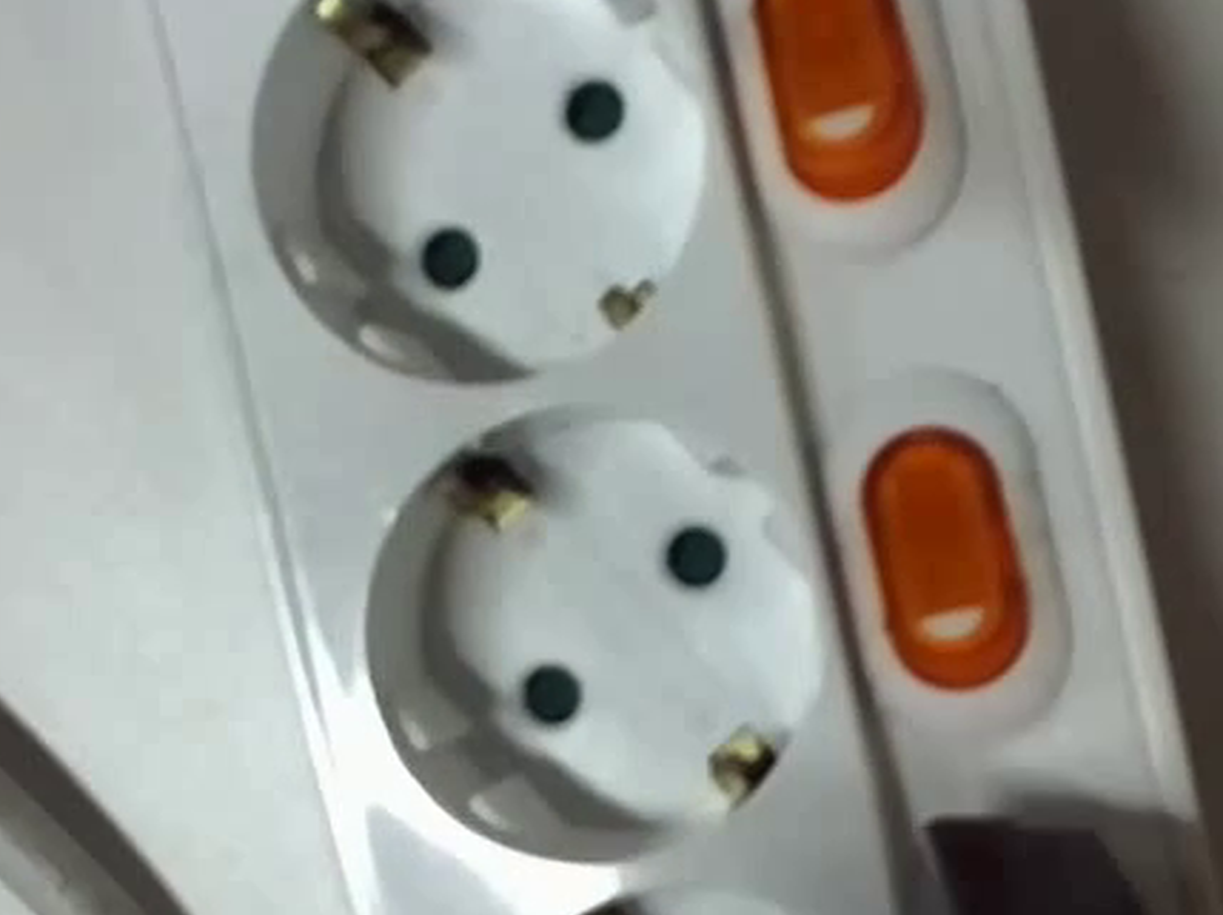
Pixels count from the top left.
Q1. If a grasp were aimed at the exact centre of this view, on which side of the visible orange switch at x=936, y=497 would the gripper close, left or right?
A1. left

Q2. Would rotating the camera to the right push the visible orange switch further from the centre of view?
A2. no

